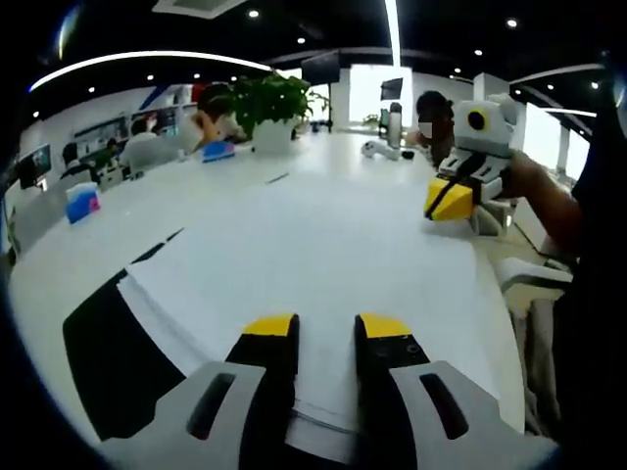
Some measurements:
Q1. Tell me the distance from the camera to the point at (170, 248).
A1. 0.6 ft

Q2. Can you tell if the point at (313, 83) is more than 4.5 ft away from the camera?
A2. yes

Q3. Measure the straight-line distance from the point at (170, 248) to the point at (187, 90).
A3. 19.4 ft

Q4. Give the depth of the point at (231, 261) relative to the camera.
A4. 0.6 ft

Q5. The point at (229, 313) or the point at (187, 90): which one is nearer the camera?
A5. the point at (229, 313)

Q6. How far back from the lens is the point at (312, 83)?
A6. 5.9 ft

